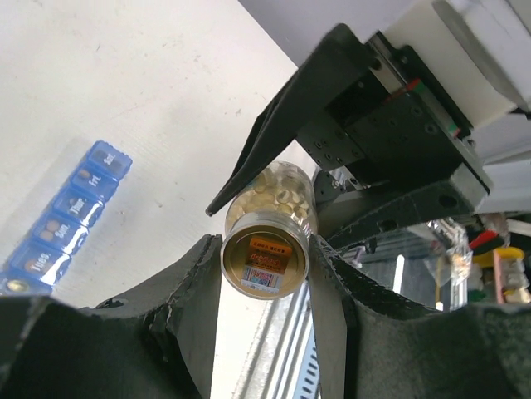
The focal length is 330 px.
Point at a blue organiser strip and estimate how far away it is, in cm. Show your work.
Position in the image: (41, 259)
Opposite edges: (45, 211), (84, 240)
Span in the image = √((84 − 45)² + (240 − 211)²) = 49 px
Real span ≈ 4.1 cm
Distance = focal length × real span / span in the image = 330 × 4.1 / 49 = 27.6 cm
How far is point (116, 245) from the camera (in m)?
0.329
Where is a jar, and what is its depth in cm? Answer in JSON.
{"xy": [271, 216], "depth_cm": 14.2}
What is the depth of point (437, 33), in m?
0.123
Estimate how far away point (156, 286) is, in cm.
8.7
